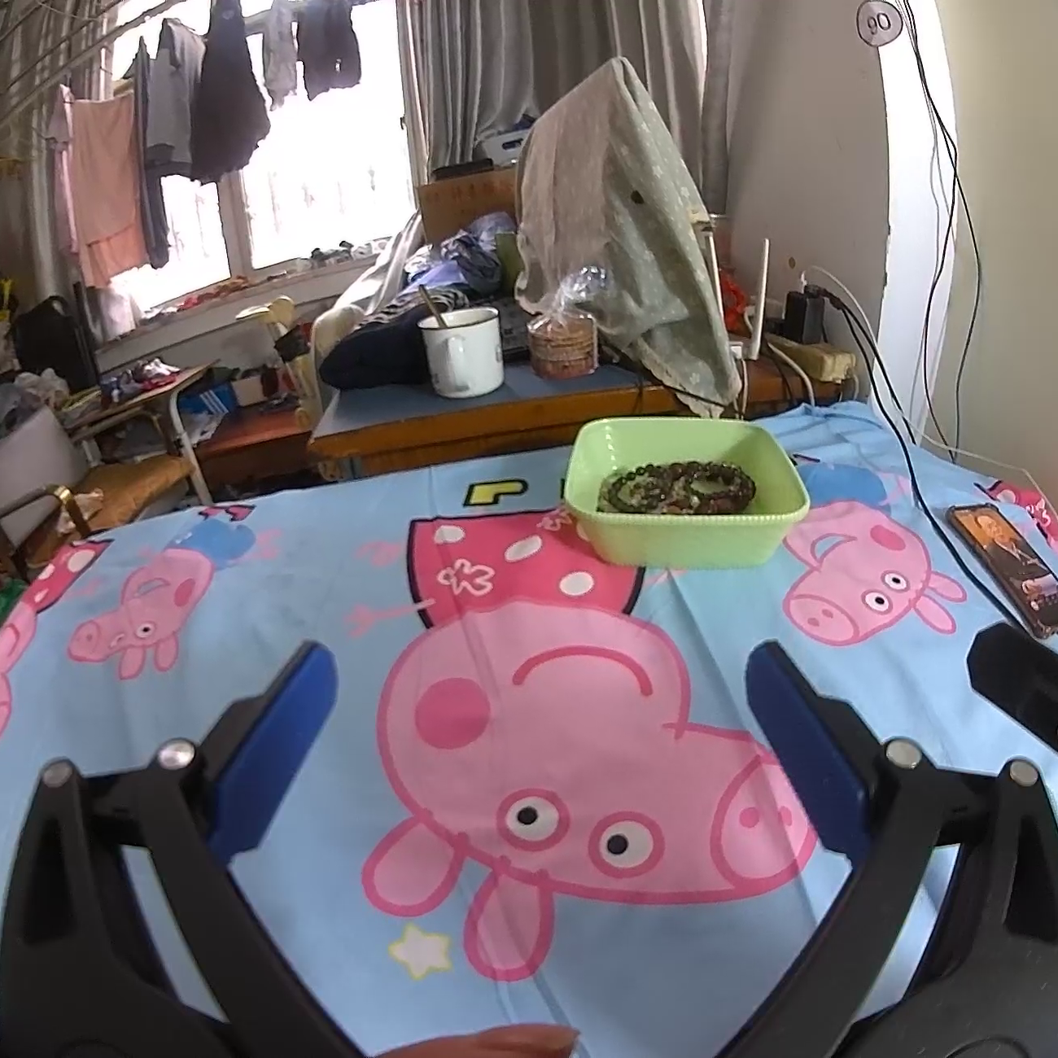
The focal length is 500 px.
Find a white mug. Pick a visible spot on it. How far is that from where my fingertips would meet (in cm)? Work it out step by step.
Where the fingertips would meet: pixel (538, 644), depth ~ 13.1 cm
White mug: pixel (465, 354), depth ~ 51.7 cm
Ahead = object depth - fingertip depth = 51.7 - 13.1 = 38.6 cm
Right of the fingertips ~ -7.9 cm
Down from the fingertips ~ -20.7 cm
Total distance = sqrt(ahead**2 + right**2 + down**2) = sqrt(38.6**2 + (-7.9)**2 + (-20.7)**2) = 44.5 cm
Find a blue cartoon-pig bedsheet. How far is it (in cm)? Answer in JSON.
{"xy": [542, 810], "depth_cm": 20.9}
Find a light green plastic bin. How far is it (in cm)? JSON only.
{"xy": [674, 541], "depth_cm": 32.7}
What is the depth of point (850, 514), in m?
0.374
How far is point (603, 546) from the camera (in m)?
0.348
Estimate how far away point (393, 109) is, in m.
1.379
